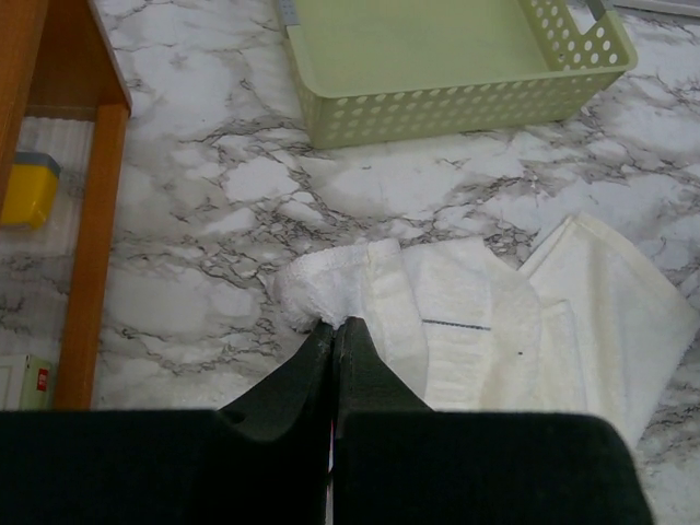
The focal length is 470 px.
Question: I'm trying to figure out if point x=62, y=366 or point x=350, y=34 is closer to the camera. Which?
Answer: Point x=62, y=366 is nearer.

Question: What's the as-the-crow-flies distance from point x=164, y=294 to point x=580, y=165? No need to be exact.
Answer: Close to 0.39 metres.

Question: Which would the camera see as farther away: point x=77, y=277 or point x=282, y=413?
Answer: Point x=77, y=277 sits farther back.

